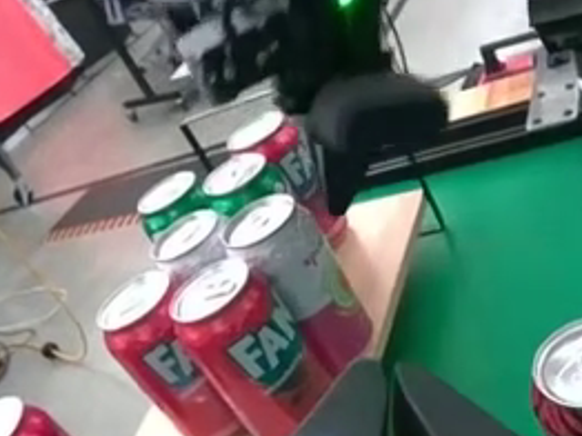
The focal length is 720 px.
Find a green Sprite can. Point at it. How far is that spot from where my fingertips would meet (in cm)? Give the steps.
Where the fingertips would meet: pixel (388, 392), depth ≈ 11.0 cm
Green Sprite can: pixel (243, 181), depth ≈ 53.4 cm
Forward = object depth - fingertip depth = 53.4 - 11.0 = 42.4 cm
Right of the fingertips ≈ -6.8 cm
Down from the fingertips ≈ -8.2 cm
Total distance = √(forward² + right² + down²) = √(42.4² + (-6.8)² + (-8.2)²) = 43.7 cm
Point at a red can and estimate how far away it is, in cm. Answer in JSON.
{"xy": [134, 323], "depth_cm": 44.7}
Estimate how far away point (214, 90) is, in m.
0.37
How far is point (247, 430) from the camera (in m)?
0.50
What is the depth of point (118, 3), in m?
4.43
